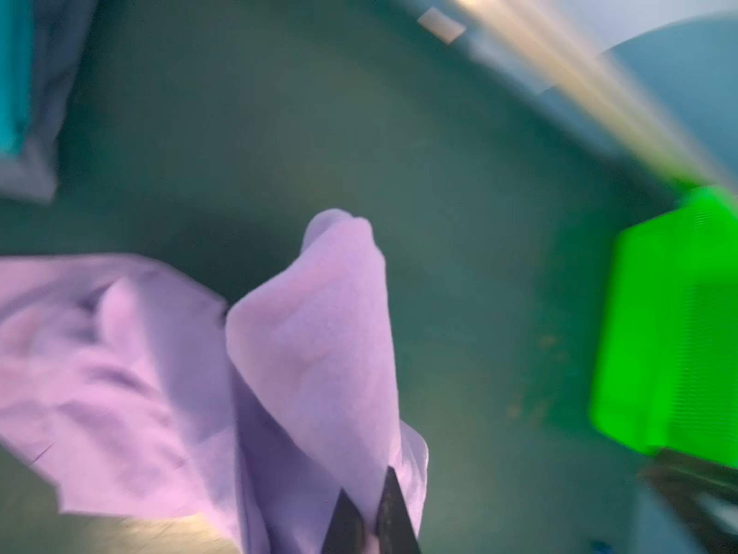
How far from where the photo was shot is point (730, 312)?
0.50 m

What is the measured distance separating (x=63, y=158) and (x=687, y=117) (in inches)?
26.91

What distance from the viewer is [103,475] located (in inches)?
8.90

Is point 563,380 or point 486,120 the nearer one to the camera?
point 486,120

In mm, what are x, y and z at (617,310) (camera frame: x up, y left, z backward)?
(-47, -369, -458)

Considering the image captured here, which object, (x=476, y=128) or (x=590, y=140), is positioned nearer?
(x=476, y=128)

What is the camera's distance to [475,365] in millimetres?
377

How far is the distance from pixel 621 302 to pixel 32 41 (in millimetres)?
657

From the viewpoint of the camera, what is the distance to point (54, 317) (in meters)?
0.22

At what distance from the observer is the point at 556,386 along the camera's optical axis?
437 mm

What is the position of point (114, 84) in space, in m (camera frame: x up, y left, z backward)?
(0.137, 0.195, -0.239)

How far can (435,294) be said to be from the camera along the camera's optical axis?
0.35 meters

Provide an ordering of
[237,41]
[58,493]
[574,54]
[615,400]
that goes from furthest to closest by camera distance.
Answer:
[615,400] → [574,54] → [237,41] → [58,493]

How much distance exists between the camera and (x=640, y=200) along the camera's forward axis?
52.4 cm

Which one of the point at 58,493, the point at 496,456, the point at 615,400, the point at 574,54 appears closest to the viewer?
the point at 58,493

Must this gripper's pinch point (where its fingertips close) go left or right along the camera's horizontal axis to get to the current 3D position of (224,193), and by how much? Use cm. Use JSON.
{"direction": "left", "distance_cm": 12.4}

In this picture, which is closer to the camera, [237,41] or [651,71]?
[237,41]

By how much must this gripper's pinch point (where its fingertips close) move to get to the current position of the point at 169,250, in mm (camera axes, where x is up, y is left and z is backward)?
(72, 161, -158)

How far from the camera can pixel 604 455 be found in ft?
1.58

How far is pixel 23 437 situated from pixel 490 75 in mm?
545

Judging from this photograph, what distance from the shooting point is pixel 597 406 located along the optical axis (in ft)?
1.49

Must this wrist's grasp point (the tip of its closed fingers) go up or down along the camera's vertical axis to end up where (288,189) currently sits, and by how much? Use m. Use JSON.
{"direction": "up", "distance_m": 0.129}

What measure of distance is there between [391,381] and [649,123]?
1.672ft

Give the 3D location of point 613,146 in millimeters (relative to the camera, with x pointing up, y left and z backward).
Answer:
(182, -365, -466)

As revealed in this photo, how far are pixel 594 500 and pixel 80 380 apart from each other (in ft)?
2.17

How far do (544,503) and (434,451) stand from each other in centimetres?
21.5

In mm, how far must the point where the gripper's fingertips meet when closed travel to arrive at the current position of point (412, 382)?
259
